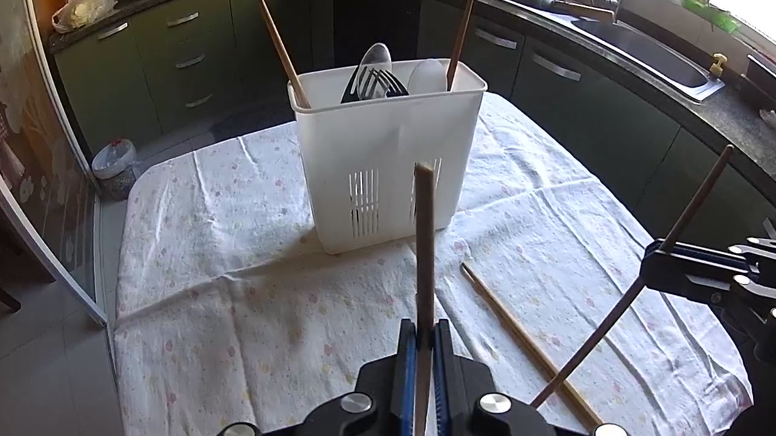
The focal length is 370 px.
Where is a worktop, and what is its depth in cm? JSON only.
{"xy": [244, 268], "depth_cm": 32.2}
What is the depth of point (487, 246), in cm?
36.5
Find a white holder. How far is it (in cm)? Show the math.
Location: (389, 146)
Edge pixels: (303, 167), (474, 133)
Apparent size = sqrt((474 - 303)^2 + (167 - 133)^2) = 174 px
Physical size ≈ 13.5 cm
Distance = focal length * physical size / apparent size = 370 * 13.5 / 174 = 28.7 cm
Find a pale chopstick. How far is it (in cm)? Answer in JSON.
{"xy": [423, 238], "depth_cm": 11.7}
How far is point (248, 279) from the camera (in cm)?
31.3
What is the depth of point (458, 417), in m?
0.077
